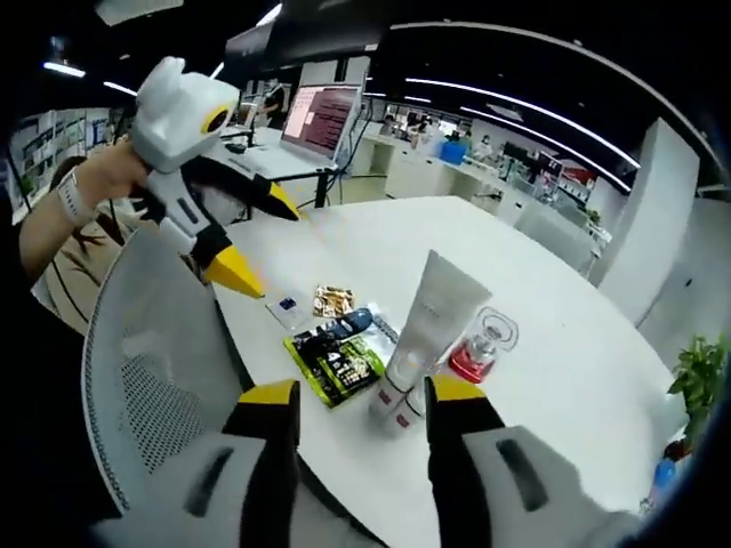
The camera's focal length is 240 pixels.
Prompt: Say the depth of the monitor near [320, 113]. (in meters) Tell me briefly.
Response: Roughly 0.580m.

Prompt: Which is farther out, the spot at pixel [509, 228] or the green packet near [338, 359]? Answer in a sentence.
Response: It would be the spot at pixel [509, 228].

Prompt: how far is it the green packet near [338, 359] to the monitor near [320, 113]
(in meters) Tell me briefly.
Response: Close to 0.648m.

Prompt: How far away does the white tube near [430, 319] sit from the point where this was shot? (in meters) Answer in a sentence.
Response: It's 0.192m away.

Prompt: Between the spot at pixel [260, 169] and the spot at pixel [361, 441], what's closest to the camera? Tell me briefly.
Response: Should be the spot at pixel [361, 441].

